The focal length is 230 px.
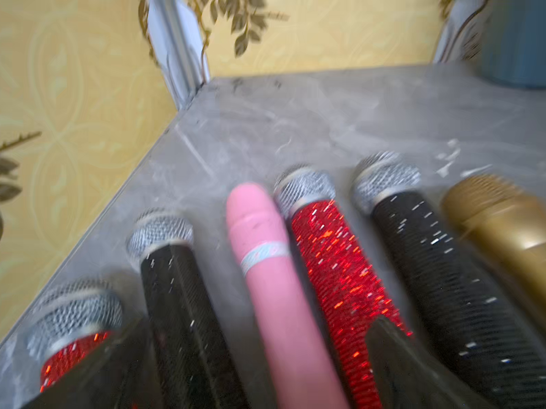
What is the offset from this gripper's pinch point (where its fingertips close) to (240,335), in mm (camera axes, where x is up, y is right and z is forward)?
(-37, -15, 64)

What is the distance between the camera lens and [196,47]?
17.74 inches

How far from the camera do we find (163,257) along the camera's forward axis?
6.01 inches

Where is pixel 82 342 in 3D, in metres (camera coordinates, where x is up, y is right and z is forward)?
(-0.074, -0.109, 0.123)

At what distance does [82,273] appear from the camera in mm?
196

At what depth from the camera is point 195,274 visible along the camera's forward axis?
15.2 centimetres

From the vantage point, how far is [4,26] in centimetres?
19.2

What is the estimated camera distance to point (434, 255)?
146 mm

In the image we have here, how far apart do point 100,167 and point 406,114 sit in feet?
1.383

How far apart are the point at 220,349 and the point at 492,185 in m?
0.204

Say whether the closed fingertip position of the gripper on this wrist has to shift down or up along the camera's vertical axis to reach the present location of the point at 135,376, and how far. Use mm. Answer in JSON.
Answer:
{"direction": "down", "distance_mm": 22}

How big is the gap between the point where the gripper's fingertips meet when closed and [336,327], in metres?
0.058

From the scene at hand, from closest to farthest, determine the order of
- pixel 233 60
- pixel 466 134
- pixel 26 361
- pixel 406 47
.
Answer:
1. pixel 26 361
2. pixel 466 134
3. pixel 406 47
4. pixel 233 60

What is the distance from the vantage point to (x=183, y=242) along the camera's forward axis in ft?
0.553

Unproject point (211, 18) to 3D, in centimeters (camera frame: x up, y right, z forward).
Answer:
(32.9, -11.7, 41.5)

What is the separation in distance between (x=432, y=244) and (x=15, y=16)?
15.95 inches

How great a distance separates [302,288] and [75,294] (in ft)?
0.465

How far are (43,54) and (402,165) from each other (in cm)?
37.3

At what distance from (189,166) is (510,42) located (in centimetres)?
42.2

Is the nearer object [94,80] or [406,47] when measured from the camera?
[94,80]

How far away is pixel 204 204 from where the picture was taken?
0.240 meters

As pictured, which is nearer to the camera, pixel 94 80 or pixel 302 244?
pixel 302 244

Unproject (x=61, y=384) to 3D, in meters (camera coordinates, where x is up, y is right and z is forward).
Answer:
(-0.045, -0.056, 0.057)

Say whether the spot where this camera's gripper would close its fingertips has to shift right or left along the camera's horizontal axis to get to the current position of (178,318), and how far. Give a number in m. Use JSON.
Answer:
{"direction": "left", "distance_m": 0.047}

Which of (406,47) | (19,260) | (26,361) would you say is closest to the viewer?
(26,361)

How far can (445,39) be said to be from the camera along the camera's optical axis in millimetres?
403
